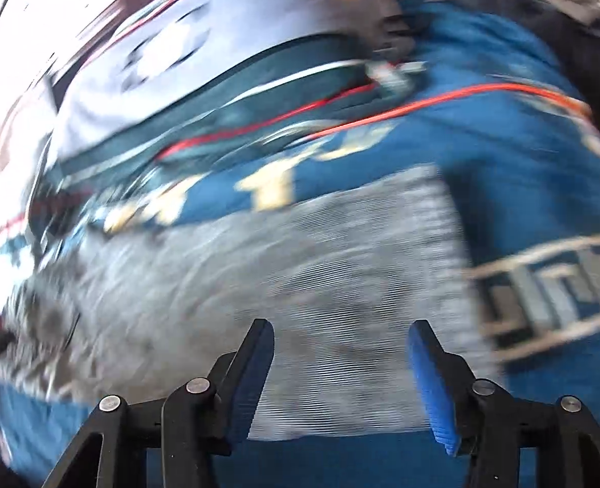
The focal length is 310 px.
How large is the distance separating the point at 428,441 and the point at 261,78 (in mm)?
366

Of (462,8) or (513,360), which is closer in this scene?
(513,360)

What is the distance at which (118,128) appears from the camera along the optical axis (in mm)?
426

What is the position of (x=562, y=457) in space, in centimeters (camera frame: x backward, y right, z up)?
(-3.8, 5.7, -4.9)

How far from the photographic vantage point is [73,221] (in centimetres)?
46.0

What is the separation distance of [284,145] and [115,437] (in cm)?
30.3

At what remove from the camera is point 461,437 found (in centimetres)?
5.6

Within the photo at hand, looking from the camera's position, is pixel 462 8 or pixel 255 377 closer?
pixel 255 377

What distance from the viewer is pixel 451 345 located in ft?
0.51

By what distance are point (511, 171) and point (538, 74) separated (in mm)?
195

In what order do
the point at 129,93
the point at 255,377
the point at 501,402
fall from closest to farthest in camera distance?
the point at 501,402, the point at 255,377, the point at 129,93

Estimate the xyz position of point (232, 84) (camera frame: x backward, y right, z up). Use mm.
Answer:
(-337, -86, 191)

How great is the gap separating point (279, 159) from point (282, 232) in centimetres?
9.6

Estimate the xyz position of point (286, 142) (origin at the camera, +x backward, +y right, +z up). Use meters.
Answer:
(-0.317, -0.016, 0.107)

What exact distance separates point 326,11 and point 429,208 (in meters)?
0.28

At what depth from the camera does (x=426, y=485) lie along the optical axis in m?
0.12

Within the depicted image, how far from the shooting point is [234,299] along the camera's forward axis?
9.18 inches

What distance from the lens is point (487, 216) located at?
184 mm

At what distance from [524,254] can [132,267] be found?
0.36m

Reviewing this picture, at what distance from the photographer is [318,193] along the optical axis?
0.844 feet

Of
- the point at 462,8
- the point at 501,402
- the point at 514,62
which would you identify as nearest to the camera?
the point at 501,402

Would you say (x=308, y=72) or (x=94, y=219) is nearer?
(x=308, y=72)

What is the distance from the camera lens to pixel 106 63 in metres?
0.44
